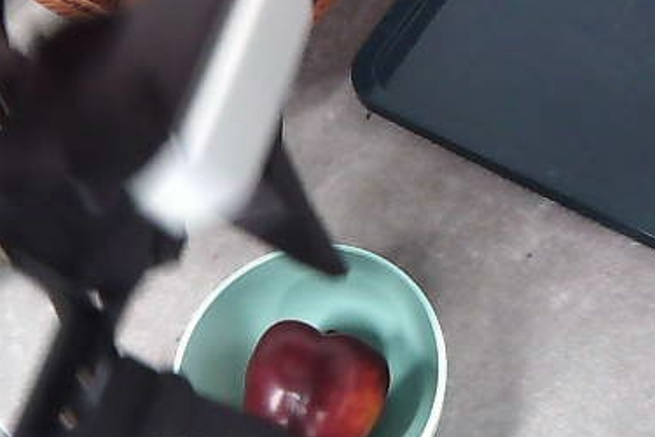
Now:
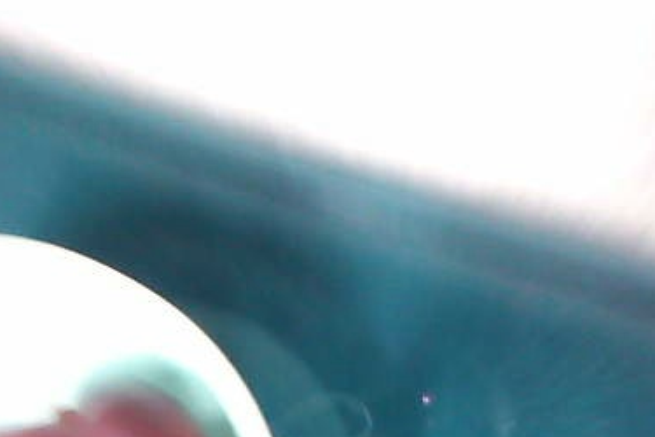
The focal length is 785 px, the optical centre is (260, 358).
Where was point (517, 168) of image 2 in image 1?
out of view
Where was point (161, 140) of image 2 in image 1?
out of view
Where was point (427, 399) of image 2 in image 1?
out of view
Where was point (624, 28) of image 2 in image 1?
out of view
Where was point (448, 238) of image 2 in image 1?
out of view
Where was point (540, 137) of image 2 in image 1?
out of view
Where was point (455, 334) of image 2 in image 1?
out of view
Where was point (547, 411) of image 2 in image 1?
out of view
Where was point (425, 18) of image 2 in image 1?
out of view
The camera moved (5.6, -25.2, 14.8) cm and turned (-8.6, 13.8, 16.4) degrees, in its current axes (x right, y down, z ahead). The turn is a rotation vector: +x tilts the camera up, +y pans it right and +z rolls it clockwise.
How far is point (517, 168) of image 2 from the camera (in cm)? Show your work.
In image 1: out of view, so can't triangulate
Depth by eye ≈ 20.7 cm
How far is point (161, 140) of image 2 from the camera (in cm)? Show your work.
In image 1: out of view, so can't triangulate
Depth by eye ≈ 22.4 cm
